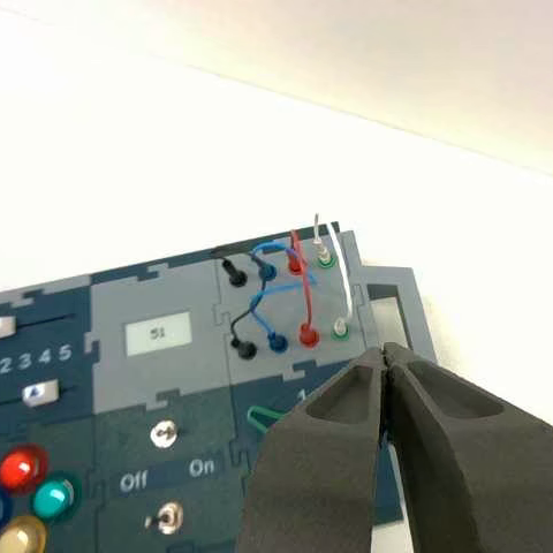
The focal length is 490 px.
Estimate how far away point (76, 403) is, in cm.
34.8
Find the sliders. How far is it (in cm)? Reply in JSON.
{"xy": [40, 394], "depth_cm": 33.8}
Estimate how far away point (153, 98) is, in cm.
54.7
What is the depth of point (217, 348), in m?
0.357
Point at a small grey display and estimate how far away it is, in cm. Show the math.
Location: (158, 335)
Endpoints: (125, 341), (191, 326)
Size in pixels = √((191 - 125)² + (341 - 326)²) = 68 px
True size ≈ 5.0 cm
Distance = focal length · true size / size in pixels = 490 · 5.0 / 68 = 36.0 cm
